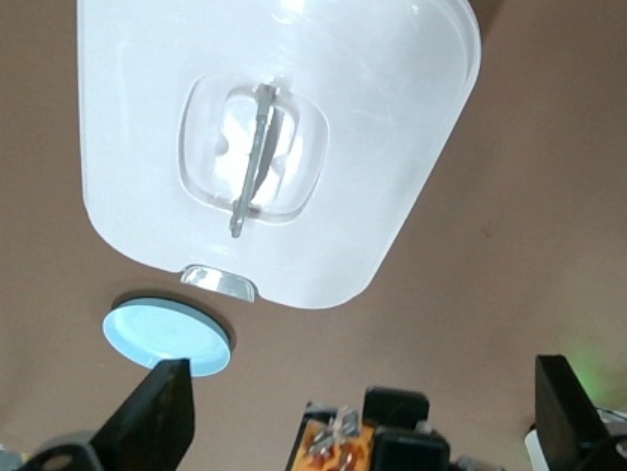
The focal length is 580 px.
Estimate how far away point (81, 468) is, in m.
0.102
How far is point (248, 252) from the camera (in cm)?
47.3
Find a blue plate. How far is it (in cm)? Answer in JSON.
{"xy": [152, 330], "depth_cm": 84.5}
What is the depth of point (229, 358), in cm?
85.5
